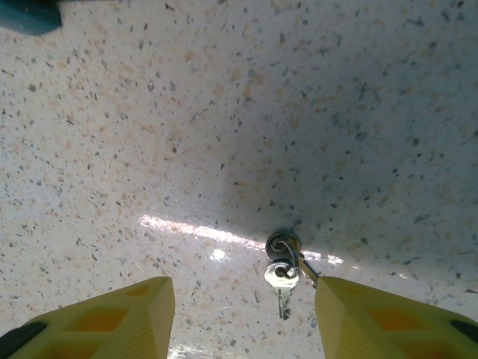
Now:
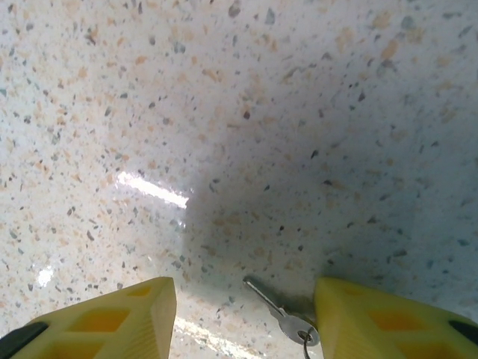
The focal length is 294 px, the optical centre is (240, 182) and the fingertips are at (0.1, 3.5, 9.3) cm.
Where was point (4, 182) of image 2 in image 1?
[30, 230]
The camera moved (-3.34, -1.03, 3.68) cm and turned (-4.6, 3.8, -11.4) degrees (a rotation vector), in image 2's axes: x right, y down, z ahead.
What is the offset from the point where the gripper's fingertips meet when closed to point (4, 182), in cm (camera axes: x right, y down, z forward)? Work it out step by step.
Same point in image 1: (30, 230)
Lens distortion: small
Corrected for the turn = (30, 230) rotated by (4.6, -3.8, 11.4) degrees = (-3, 162)
Disparity in y = 162 − 182 = -20 px
Pixels from centre = 162 − 182 = -20 px
Depth = (focal length × move down − pixels from centre × move ahead) ÷ disparity = (294 × (-1.03) − (-20) × 3.68) ÷ (-20) = (-302.82 − (-73.6)) ÷ (-20) = -229.22 ÷ (-20) = 11.5 cm
Right of the camera ≈ -9.4 cm
Down from the camera ≈ 0.0 cm
From the fingertips = (right, down, depth) − fingertips = (-9.4, 0.0, 11.5) − (0.1, 3.5, 9.3) = (-9.5, -3.5, 2.2) cm
Between the fingers? no
